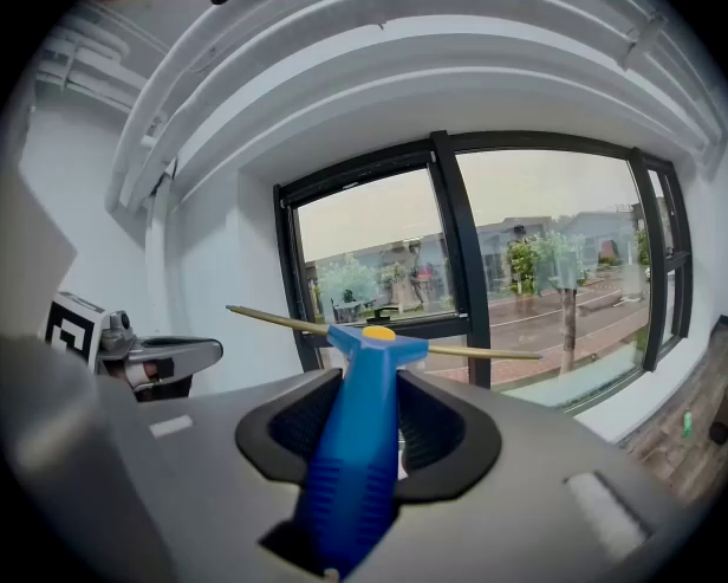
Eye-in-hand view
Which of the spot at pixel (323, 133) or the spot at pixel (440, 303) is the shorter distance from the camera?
I'd say the spot at pixel (323, 133).
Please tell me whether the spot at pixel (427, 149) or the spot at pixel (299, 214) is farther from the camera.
The spot at pixel (299, 214) sits farther back.
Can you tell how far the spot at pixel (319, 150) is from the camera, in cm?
Roughly 69 cm from the viewpoint.
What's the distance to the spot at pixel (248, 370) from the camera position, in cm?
Approximately 72 cm.
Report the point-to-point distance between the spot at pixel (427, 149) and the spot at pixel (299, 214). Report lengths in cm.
Roughly 76 cm.
